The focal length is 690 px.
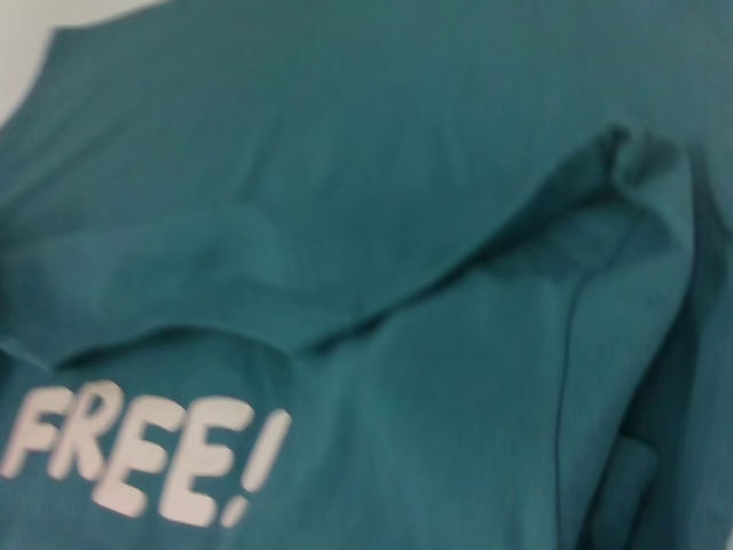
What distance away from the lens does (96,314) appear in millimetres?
396

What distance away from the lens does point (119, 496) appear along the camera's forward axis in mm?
317

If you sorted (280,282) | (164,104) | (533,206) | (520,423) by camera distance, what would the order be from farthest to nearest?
(164,104), (280,282), (533,206), (520,423)

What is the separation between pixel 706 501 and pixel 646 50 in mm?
209

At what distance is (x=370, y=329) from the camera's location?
0.31 meters

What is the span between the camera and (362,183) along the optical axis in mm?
361

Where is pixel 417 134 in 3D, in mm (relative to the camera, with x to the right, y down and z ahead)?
(23, -75, 364)

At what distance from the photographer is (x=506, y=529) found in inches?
8.90

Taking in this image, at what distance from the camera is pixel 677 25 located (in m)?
0.33

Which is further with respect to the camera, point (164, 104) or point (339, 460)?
point (164, 104)

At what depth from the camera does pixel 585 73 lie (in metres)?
0.34

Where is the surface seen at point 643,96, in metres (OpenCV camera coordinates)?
(0.121, -0.081, 0.315)

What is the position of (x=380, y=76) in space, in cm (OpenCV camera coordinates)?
(0.4, -11.7, 40.4)

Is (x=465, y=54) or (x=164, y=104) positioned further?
(x=164, y=104)

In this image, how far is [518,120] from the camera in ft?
1.11

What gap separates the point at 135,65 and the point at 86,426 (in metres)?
0.31

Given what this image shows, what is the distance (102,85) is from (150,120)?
92 mm

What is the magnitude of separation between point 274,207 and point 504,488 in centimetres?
20.6

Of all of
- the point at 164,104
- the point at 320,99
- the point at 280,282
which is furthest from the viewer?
the point at 164,104

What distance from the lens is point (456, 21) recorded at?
40.2 centimetres

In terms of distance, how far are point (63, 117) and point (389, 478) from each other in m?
0.42

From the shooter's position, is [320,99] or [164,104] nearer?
[320,99]

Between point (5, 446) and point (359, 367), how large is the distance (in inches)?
8.12
